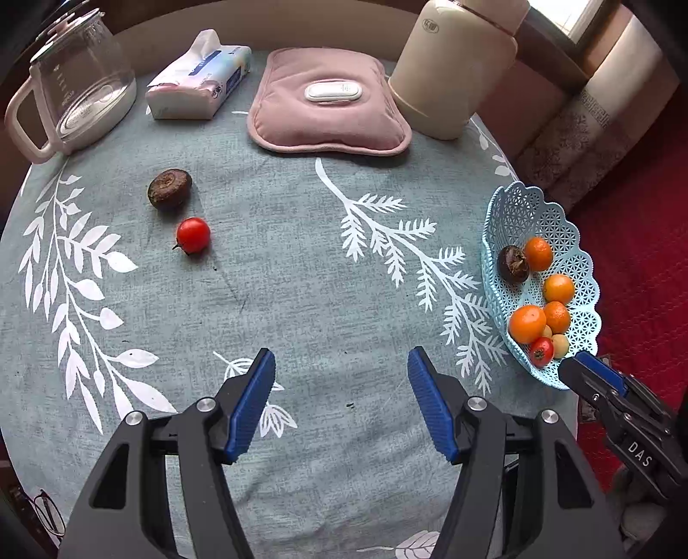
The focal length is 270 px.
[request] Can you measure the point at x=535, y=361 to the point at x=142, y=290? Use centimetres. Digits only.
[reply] 35.2
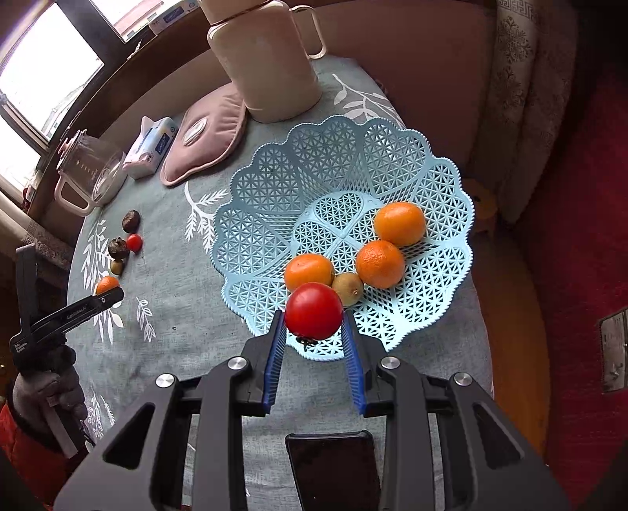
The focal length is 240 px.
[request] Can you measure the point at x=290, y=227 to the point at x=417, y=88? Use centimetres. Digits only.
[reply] 61.5
